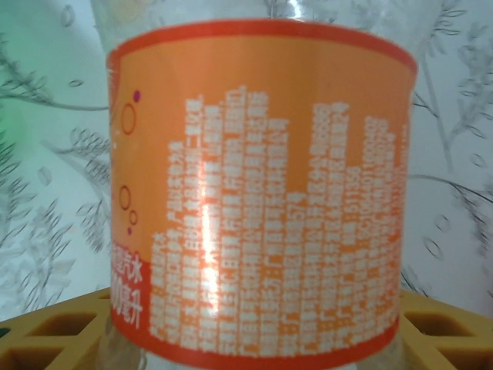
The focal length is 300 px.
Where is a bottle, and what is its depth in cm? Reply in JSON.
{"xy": [306, 59], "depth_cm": 4.6}
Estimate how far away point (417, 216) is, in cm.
12.5
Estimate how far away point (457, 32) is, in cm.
12.1
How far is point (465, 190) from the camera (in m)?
0.13
